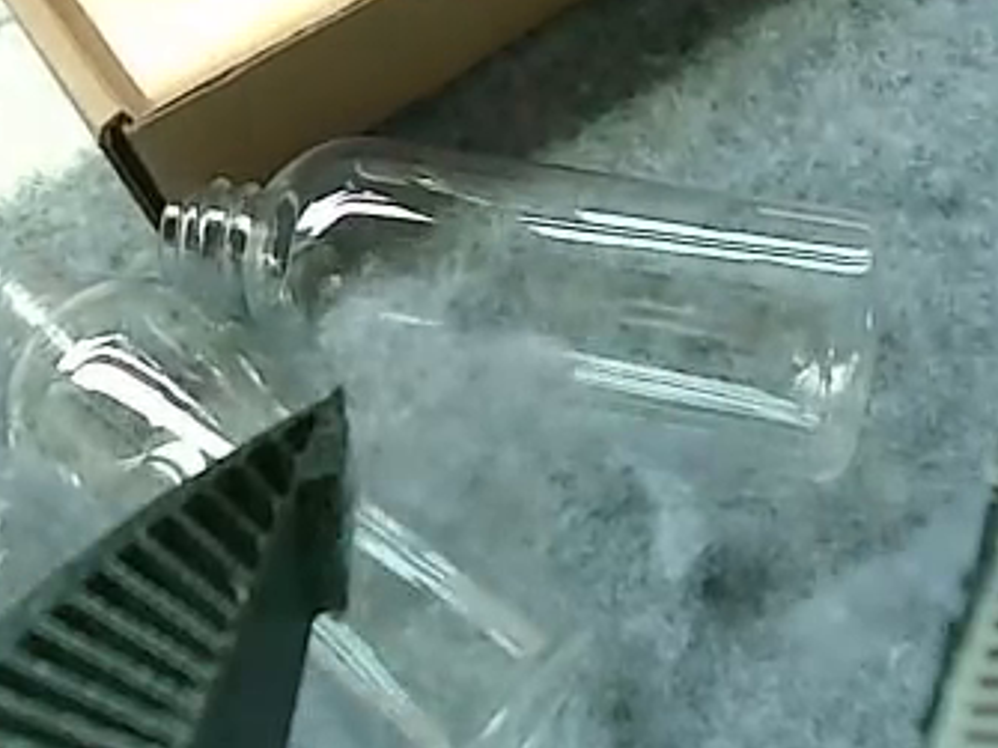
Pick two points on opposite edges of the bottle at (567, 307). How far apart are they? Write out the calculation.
True size ≈ 12.3 cm
Endpoints: (160, 243), (870, 356)
Size in pixels = √((870 - 160)² + (356 - 243)²) = 719 px
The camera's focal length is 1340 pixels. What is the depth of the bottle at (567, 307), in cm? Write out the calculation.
Distance from the camera = focal length × true size / size in pixels = 1340 × 12.3 / 719 = 22.9 cm
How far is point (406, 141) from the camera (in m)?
0.249
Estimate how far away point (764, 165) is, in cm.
23.9
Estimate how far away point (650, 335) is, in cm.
22.8
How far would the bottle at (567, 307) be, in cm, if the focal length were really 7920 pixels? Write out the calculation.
Distance from the camera = focal length × true size / size in pixels = 7920 × 12.3 / 719 = 135.5 cm
